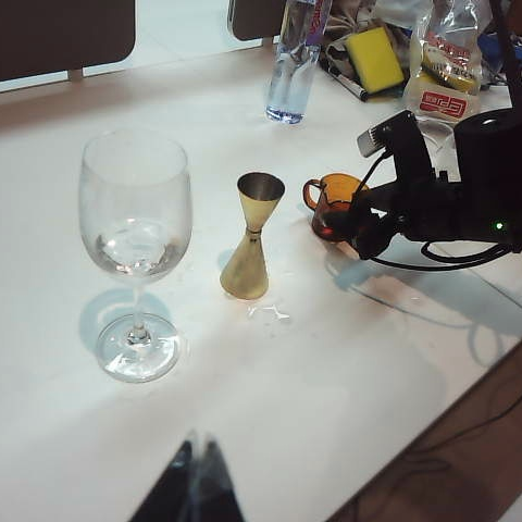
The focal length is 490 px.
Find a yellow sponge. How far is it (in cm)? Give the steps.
Pixel: (369, 48)
Edge pixels: (362, 33), (385, 87)
Apparent size = √((385 - 362)² + (87 - 33)²) = 59 px
Real size ≈ 10.1 cm
Distance from the camera = focal length · real size / apparent size = 490 · 10.1 / 59 = 83.9 cm
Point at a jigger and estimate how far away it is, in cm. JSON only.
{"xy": [243, 277], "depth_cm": 49.3}
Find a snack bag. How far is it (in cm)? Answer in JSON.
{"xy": [444, 86], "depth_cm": 78.9}
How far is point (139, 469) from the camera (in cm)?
36.9
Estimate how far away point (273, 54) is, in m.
0.958
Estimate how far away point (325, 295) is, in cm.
52.4
